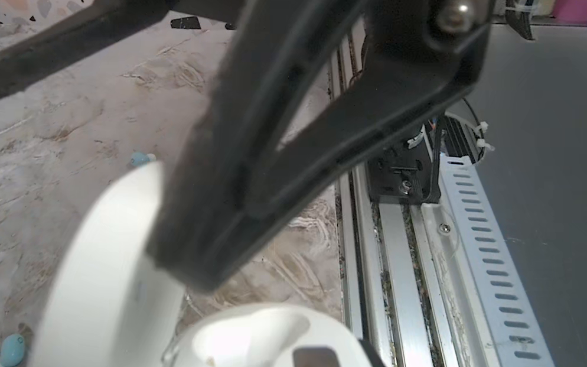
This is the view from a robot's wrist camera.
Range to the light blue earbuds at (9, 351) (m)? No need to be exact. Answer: 0.29 metres
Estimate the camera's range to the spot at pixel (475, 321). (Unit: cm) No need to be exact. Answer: 34 centimetres
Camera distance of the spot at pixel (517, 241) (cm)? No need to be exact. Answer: 39 centimetres
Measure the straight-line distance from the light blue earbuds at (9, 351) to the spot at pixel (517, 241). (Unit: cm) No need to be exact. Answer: 44 centimetres
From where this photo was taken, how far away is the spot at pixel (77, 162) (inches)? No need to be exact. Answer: 17 inches
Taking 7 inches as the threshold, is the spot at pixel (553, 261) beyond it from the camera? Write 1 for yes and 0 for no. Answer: 1
